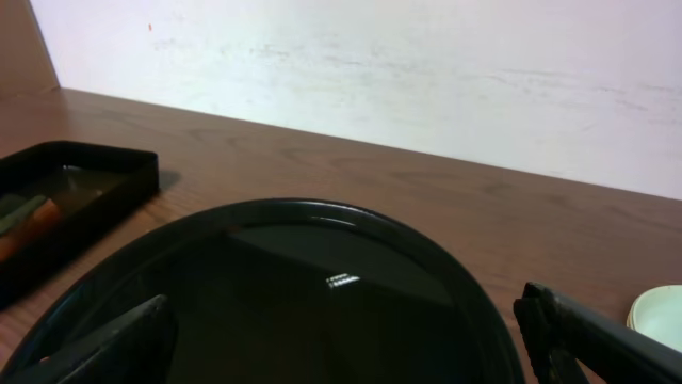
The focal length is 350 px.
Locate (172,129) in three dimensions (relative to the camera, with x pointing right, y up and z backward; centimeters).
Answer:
(-31.5, 11.6, -65.5)

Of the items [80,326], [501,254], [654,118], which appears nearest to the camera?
[80,326]

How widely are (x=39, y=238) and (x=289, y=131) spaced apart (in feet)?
1.420

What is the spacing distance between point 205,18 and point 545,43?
1.882 feet

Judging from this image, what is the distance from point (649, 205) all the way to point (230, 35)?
735mm

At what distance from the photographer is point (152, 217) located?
0.413 meters

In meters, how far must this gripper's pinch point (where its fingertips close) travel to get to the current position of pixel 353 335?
0.205

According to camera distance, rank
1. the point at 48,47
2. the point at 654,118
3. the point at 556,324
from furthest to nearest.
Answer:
the point at 48,47, the point at 654,118, the point at 556,324

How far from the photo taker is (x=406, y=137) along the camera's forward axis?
0.619m

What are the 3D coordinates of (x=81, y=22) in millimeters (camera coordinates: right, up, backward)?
(-557, 364, -744)

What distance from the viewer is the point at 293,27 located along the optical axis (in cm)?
58.9

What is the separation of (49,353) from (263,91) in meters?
0.527

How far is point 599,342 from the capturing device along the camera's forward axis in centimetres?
6.7

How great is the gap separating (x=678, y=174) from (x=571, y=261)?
0.286m

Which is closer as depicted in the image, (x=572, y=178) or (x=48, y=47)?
(x=572, y=178)

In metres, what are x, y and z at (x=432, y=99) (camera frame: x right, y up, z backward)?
(0.156, 0.150, -0.573)

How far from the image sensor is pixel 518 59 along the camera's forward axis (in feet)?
1.660

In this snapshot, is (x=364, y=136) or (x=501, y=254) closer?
(x=501, y=254)

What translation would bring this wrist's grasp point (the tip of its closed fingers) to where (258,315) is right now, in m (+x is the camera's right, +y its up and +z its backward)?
(-0.068, -0.071, -0.199)

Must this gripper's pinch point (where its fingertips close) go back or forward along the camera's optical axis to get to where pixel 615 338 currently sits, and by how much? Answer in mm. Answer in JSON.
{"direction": "back", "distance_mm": 31}

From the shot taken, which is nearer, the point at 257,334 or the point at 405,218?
the point at 257,334

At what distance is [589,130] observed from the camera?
1.696 feet

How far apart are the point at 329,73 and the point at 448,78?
200mm

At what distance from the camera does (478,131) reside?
57.5 cm

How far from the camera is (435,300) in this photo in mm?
317

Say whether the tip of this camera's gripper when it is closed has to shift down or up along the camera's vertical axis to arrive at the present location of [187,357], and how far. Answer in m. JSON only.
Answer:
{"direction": "down", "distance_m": 0.091}

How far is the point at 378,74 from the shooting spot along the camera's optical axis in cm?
58.0
